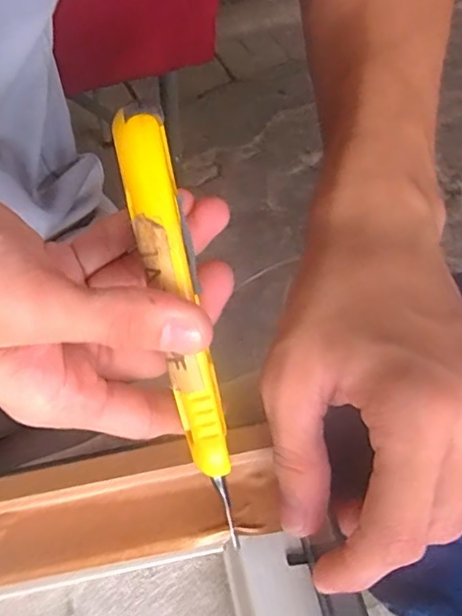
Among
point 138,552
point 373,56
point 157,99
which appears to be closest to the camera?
point 138,552

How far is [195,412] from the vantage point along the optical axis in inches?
7.47

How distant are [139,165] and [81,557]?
149mm

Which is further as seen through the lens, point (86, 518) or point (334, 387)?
point (86, 518)

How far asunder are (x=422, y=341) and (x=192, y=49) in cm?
58.5

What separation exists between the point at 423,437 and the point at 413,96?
0.142 metres

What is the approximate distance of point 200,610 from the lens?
0.727 feet

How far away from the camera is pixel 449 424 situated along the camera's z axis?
165 millimetres

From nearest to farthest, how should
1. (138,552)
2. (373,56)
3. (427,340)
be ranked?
1. (427,340)
2. (138,552)
3. (373,56)

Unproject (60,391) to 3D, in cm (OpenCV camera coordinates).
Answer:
(-5.3, 2.6, 17.2)

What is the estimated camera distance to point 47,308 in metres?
0.152

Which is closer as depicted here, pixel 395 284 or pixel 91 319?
pixel 91 319

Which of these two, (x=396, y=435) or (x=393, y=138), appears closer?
(x=396, y=435)

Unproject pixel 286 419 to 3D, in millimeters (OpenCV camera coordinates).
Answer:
(19, 39, 197)

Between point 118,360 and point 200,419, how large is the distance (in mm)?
39

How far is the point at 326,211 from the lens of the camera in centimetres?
21.3

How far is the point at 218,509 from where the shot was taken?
0.735 feet

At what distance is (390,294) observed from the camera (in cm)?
18.8

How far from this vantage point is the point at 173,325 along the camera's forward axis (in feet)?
0.563

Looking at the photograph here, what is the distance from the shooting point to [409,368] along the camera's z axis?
0.169 m

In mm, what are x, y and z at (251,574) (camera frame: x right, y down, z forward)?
(7, 101, 212)

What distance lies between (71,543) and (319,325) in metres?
0.129

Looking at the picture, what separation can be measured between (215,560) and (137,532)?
0.125 ft
